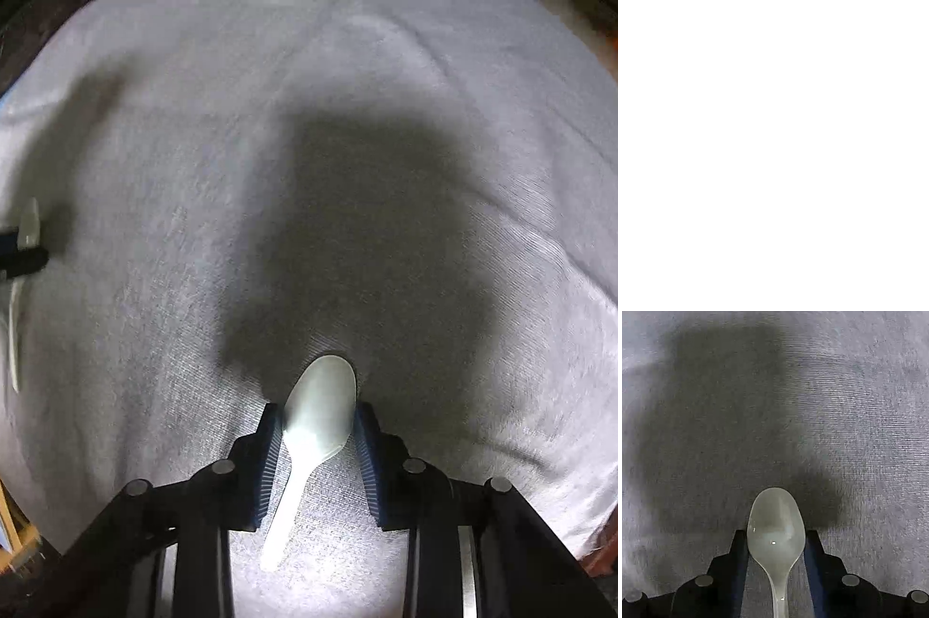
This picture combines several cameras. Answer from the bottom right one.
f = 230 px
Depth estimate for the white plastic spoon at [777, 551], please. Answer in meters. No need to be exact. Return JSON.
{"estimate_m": 0.11}
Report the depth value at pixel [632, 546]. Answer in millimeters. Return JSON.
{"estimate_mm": 123}
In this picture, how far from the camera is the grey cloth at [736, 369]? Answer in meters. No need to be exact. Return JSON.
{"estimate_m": 0.13}
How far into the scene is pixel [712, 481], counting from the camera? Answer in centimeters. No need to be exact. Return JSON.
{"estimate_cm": 13}
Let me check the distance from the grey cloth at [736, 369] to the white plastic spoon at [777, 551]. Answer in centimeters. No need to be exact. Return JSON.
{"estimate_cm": 11}
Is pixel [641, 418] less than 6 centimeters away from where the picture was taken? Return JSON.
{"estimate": false}
